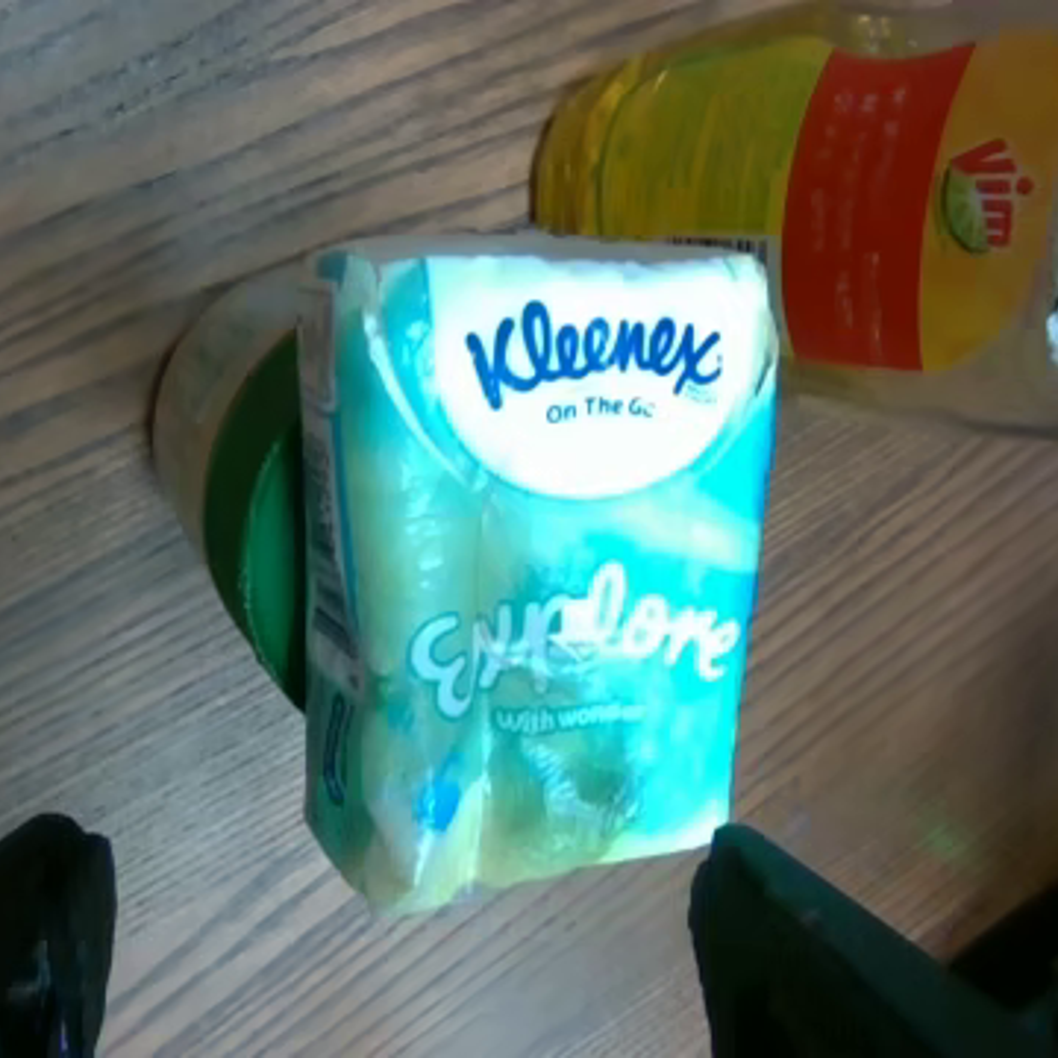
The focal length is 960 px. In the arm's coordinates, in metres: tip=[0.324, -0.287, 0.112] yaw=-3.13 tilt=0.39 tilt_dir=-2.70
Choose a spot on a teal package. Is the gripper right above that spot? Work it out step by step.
Teal package: pixel (542, 383)
Spot straight below the gripper: (343, 802)
Gap right in the picture ≈ 0.020 m
Gap up in the picture ≈ 0.046 m
Picture right, in the arm's axes = (cos(yaw), sin(yaw)) = (cos(-3.13), sin(-3.13)) = (-1.000, -0.012)
Picture up, in the arm's axes = (-sin(yaw), cos(yaw)) = (0.012, -1.000)
Move = gap right × picture right + gap up × picture up = 0.020 × (-1.000, -0.012) + 0.046 × (0.012, -1.000) = (-0.019, -0.046) m
Target = tip + move = (0.324, -0.287) + (-0.019, -0.046) = (0.305, -0.333) m
Length of the move = √((-0.019)² + (-0.046)²) = 0.050 m
Lined up (within 0.02 m)? 0.050 ≥ 0.02, so no
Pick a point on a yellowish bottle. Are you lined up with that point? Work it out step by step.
Yellowish bottle: pixel (1012, 174)
Spot straight below the gripper: (343, 802)
Gap right in the picture ≈ 0.078 m
Gap up in the picture ≈ 0.068 m
Picture right, in the arm's axes = (cos(yaw), sin(yaw)) = (cos(-3.13), sin(-3.13)) = (-1.000, -0.012)
Picture up, in the arm's axes = (-sin(yaw), cos(yaw)) = (0.012, -1.000)
Move = gap right × picture right + gap up × picture up = 0.078 × (-1.000, -0.012) + 0.068 × (0.012, -1.000) = (-0.077, -0.069) m
Target = tip + move = (0.324, -0.287) + (-0.077, -0.069) = (0.247, -0.356) m
Length of the move = √((-0.077)² + (-0.069)²) = 0.103 m
Lined up (within 0.02 m)? 0.103 ≥ 0.02, so no
